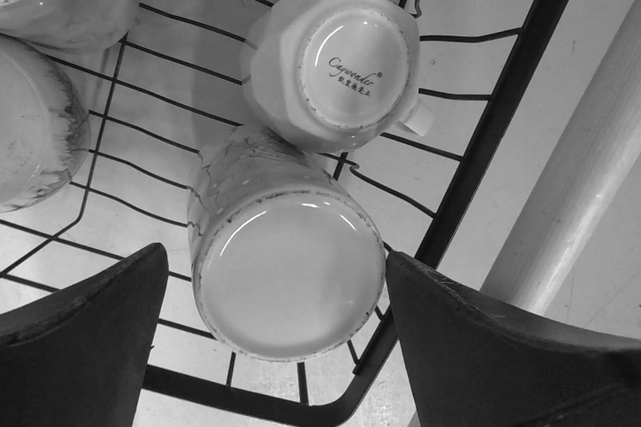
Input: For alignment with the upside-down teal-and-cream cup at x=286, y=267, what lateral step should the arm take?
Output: 0.2 in to the right
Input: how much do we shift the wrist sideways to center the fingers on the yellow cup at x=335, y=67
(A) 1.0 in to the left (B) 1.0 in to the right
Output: B
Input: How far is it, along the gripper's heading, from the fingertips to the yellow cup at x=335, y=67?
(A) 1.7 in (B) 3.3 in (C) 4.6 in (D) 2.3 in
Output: D
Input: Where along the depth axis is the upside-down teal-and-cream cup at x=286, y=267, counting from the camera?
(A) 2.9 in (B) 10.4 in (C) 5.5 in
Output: C
